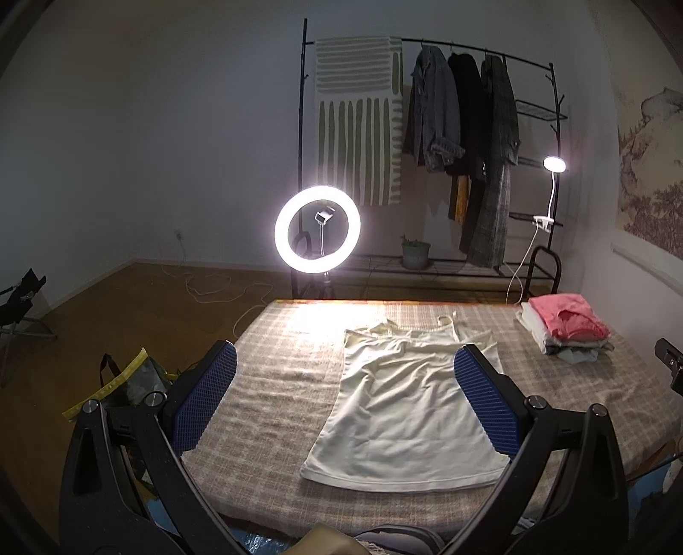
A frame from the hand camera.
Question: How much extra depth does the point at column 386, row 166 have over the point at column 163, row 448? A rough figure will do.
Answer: Roughly 113 cm.

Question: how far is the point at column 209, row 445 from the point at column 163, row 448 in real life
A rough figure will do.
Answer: Looks like 42 cm.

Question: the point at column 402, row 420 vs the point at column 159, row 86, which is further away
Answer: The point at column 159, row 86 is the farther one.

